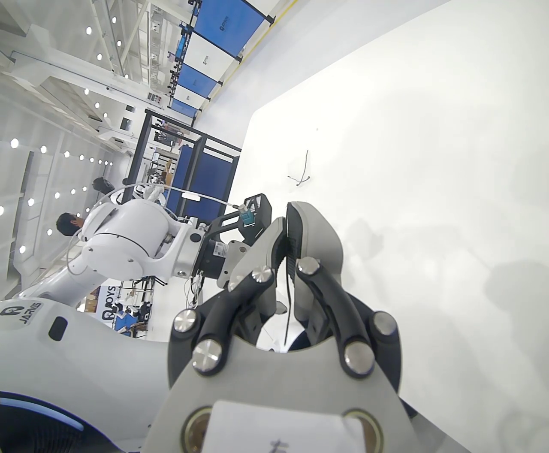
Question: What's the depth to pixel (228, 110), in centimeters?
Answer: 372.1 cm

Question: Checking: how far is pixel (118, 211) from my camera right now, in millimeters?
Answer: 274 mm

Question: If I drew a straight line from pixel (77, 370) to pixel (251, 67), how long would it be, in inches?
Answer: 163.5 in

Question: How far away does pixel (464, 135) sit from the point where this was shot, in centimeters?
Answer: 25.8 cm

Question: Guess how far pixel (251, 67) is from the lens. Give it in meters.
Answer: 3.384 m

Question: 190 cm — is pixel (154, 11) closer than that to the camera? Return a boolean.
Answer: False

